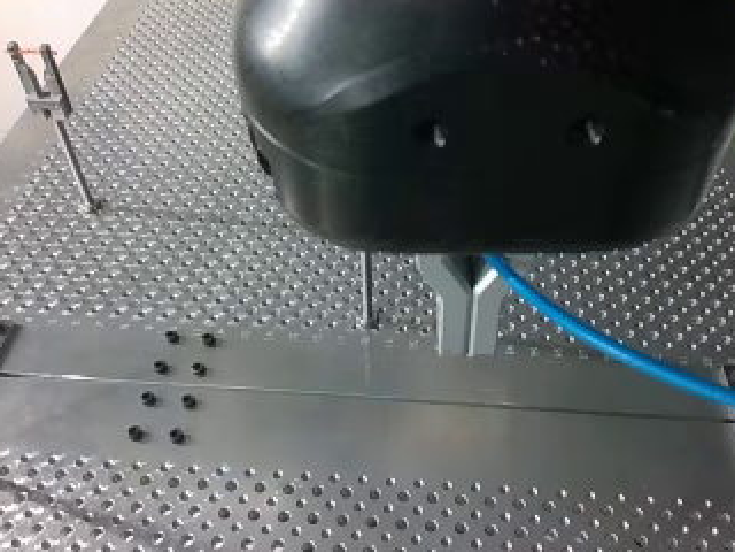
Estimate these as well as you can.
Give the depth of the surface at <598, 254> relative to the camera. Use centimeters.
=> 64.8
Give the depth of the surface at <159, 277> relative to the camera. Use centimeters.
=> 63.3
Give the depth of the surface at <708, 366> relative to the camera. Use centimeters.
=> 55.1
